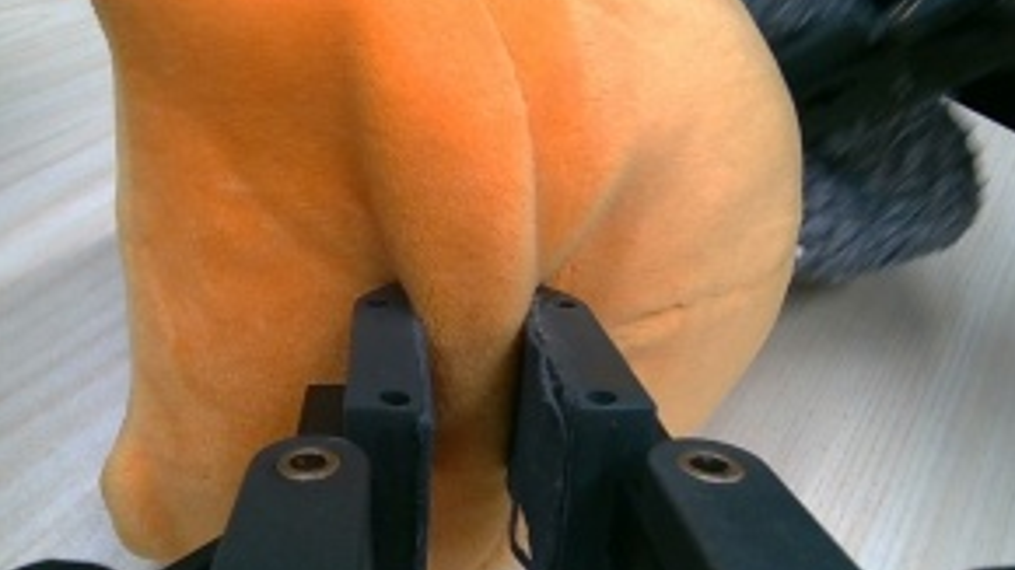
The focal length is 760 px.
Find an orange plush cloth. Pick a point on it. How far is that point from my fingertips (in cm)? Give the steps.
Where the fingertips would meet: at (464, 361), depth ≈ 11.4 cm
Orange plush cloth: at (453, 103), depth ≈ 8.5 cm
Forward = object depth − fingertip depth = 8.5 − 11.4 = -2.9 cm
Right of the fingertips ≈ -0.4 cm
Down from the fingertips ≈ -3.1 cm
Total distance = √(forward² + right² + down²) = √((-2.9)² + (-0.4)² + (-3.1)²) = 4.3 cm
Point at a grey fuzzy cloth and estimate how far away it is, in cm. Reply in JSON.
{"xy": [890, 183], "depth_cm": 18.4}
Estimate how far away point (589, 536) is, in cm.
7.8
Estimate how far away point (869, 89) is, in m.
0.169
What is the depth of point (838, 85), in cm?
17.2
